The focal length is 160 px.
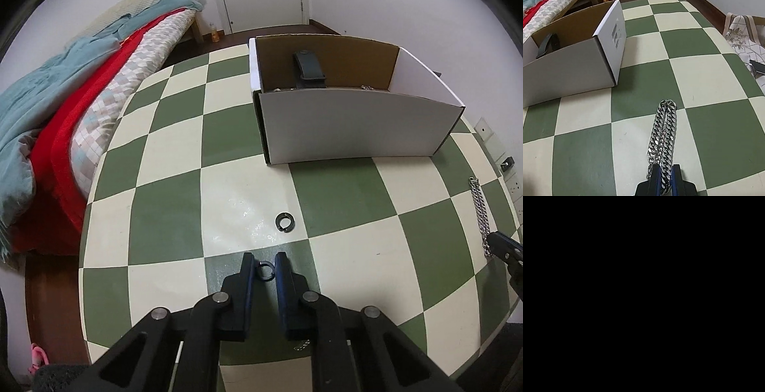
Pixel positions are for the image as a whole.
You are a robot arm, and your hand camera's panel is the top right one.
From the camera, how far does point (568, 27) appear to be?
0.756 ft

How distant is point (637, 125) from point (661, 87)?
0.052 metres

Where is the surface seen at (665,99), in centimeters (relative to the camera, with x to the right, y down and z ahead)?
(2.3, 0.1, 16.4)

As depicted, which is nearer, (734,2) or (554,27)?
(554,27)

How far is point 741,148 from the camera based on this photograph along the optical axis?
0.118m

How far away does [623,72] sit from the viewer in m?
0.201

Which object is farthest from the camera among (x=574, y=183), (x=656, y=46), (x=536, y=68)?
(x=656, y=46)

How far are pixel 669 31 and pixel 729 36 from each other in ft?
1.595

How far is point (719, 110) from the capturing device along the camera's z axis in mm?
146

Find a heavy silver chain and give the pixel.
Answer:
(663, 131)

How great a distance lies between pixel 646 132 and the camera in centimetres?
14.5

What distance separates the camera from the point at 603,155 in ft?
0.453

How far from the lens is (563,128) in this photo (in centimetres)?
16.5

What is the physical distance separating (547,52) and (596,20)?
0.092 m

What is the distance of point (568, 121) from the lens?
170 mm

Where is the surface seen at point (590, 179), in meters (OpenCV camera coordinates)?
(-0.052, 0.072, 0.125)

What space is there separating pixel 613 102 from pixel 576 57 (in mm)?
65
